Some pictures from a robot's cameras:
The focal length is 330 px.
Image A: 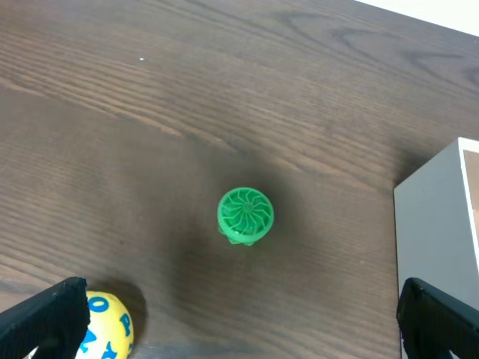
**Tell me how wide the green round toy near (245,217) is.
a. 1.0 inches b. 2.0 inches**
b

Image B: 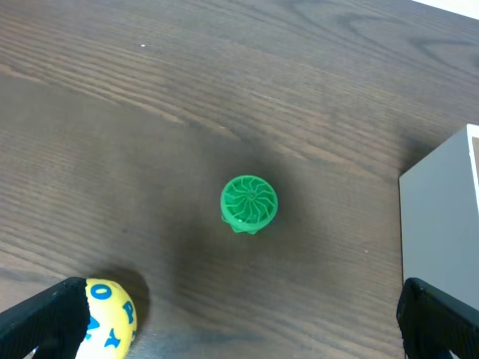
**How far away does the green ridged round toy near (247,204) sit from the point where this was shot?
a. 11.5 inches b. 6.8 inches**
a

